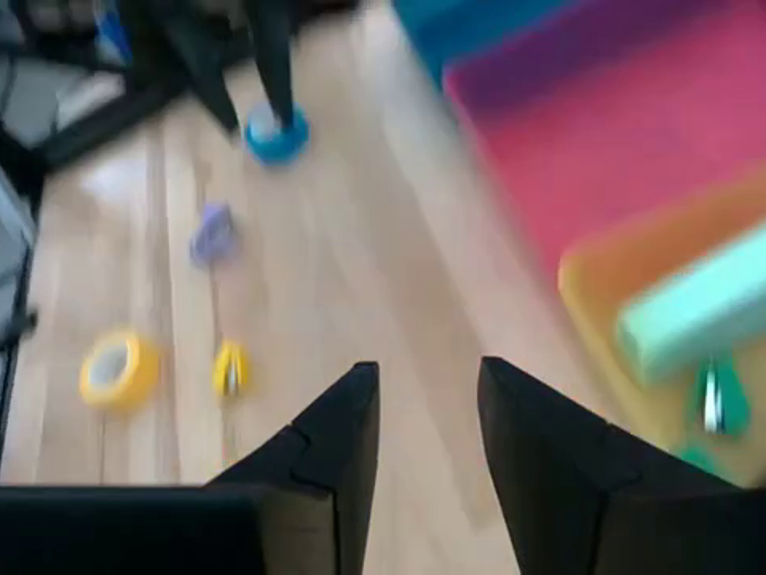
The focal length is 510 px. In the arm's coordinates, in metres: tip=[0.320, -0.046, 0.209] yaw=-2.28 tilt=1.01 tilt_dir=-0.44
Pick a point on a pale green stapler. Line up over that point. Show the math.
Pale green stapler: at (742, 291)
Spot straight below the gripper: (546, 526)
Gap right in the picture ~ 0.109 m
Gap up in the picture ~ 0.084 m
Picture right, in the arm's axes = (cos(yaw), sin(yaw)) = (cos(-2.28), sin(-2.28)) = (-0.651, -0.759)
Picture up, in the arm's axes = (-sin(yaw), cos(yaw)) = (0.759, -0.651)
Move = gap right * picture right + gap up * picture up = 0.109 * (-0.651, -0.759) + 0.084 * (0.759, -0.651) = (-0.007, -0.137) m
Goal = tip + move = (0.320, -0.046) + (-0.007, -0.137) = (0.313, -0.183) m
Length of the move = sqrt((-0.007)**2 + (-0.137)**2) = 0.137 m
Lined up before the move (within 0.02 m)? 0.137 >= 0.02, so no
